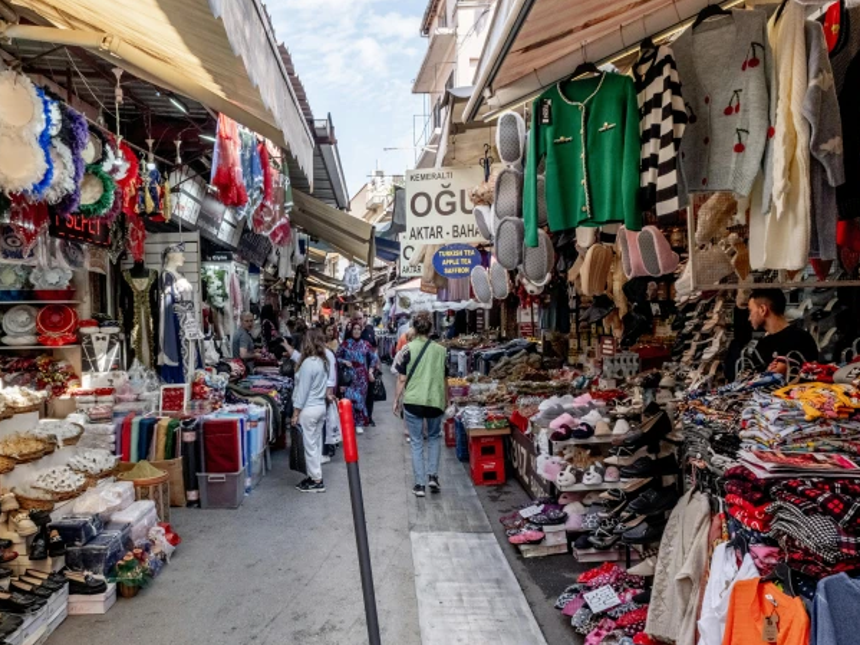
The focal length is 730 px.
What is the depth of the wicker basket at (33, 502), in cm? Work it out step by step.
Opposite edges: (16, 499), (54, 505)
Real span across the line of sight ≈ 26.0 cm
Span in the image = √((54 − 16)² + (505 − 499)²) = 38 px
Distance from the camera = focal length × real span ÷ span in the image = 730 × 26.0 ÷ 38 = 499.5 cm
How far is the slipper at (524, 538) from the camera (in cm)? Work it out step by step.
Opposite edges: (507, 538), (544, 535)
Real span across the line of sight ≈ 29.5 cm
Span in the image = √((544 − 507)² + (538 − 535)²) = 37 px
Distance from the camera = focal length × real span ÷ span in the image = 730 × 29.5 ÷ 37 = 582.0 cm
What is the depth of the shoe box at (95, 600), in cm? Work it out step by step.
Opposite edges: (67, 609), (116, 595)
Real span across the line of sight ≈ 33.5 cm
Span in the image = √((116 − 67)² + (609 − 595)²) = 51 px
Distance from the camera = focal length × real span ÷ span in the image = 730 × 33.5 ÷ 51 = 479.5 cm
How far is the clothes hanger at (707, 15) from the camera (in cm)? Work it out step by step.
Opposite edges: (689, 28), (731, 10)
Real span across the line of sight ≈ 19.9 cm
Span in the image = √((731 − 689)² + (28 − 10)²) = 46 px
Distance from the camera = focal length × real span ÷ span in the image = 730 × 19.9 ÷ 46 = 315.8 cm
